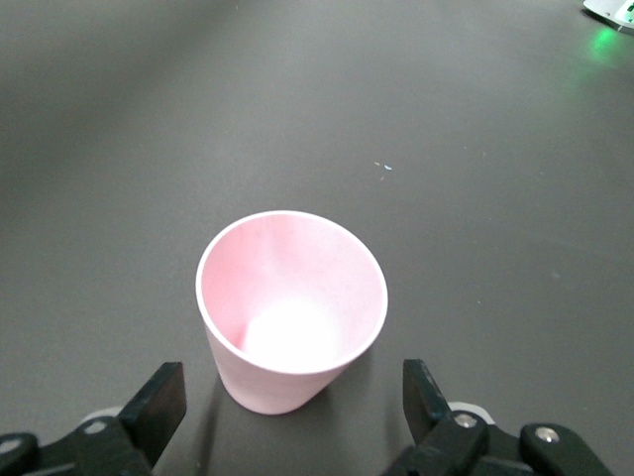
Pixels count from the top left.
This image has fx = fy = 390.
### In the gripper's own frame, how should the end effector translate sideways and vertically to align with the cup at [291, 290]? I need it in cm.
0.5 cm left, 3.3 cm up

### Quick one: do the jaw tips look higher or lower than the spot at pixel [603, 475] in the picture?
higher

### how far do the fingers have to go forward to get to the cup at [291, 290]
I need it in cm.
approx. 4.6 cm

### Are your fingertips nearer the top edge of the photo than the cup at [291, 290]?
no

